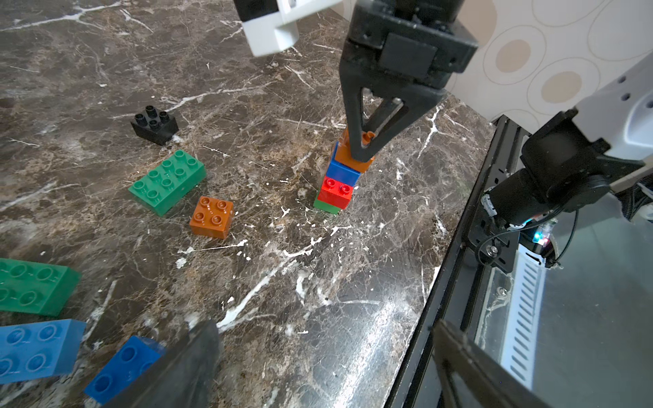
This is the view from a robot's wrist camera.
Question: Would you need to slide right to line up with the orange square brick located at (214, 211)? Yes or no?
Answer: No

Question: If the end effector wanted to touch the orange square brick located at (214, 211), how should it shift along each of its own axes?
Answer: Left by 4.3 inches, down by 0.8 inches, forward by 5.5 inches

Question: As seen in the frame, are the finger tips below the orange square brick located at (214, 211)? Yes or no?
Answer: Yes

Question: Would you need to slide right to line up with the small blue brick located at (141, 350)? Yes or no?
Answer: No

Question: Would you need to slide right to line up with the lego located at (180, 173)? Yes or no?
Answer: No

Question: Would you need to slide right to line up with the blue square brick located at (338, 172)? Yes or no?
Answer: Yes

